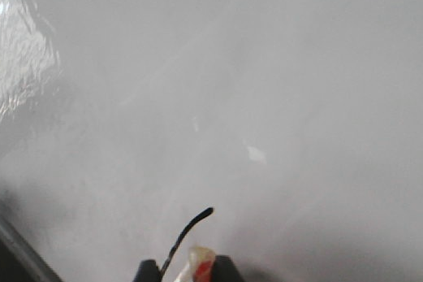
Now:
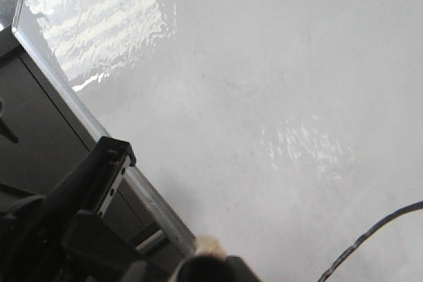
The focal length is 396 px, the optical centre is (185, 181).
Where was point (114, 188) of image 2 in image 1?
moved
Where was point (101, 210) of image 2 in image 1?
moved
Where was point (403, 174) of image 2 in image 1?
[189, 183]
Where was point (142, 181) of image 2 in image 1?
[0, 220]
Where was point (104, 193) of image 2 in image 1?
moved
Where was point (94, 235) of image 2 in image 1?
moved
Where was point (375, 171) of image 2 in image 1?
[170, 183]
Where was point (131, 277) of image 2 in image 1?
on the gripper
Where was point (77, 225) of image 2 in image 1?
out of view
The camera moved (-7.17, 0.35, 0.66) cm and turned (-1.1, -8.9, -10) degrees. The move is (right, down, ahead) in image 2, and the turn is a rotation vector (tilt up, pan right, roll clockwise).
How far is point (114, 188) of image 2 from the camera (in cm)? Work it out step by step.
Match in image 1: it moved, so can't triangulate
Depth by eye: about 20.7 cm
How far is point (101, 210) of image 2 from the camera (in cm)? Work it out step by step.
Match in image 1: it moved, so can't triangulate
Depth by eye: about 20.6 cm
